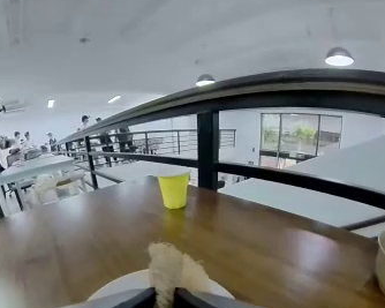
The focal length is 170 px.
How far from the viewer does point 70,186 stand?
1083 mm

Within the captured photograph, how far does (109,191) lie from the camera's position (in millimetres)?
481

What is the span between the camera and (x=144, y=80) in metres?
4.906

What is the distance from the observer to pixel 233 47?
4.724 meters

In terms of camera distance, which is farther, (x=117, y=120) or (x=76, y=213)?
(x=117, y=120)

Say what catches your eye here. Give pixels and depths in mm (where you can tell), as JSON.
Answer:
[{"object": "plate", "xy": [109, 287], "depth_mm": 128}, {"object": "dark railing", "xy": [337, 87]}]

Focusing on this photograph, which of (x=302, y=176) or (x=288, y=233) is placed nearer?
(x=288, y=233)

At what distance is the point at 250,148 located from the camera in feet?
20.501

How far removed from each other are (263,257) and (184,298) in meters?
0.166

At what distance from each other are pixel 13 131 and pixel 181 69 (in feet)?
17.852

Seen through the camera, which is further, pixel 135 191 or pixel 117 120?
pixel 117 120

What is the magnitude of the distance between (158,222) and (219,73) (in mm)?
5902

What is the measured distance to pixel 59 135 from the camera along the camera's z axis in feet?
14.384

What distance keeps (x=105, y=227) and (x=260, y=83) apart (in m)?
0.460

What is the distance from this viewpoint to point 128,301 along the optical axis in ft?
0.213

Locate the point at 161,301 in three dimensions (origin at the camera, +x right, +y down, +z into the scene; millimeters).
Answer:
(-17, 88, 79)

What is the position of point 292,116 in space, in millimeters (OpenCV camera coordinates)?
(3203, -1341, 5517)

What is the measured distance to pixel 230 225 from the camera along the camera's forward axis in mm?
281
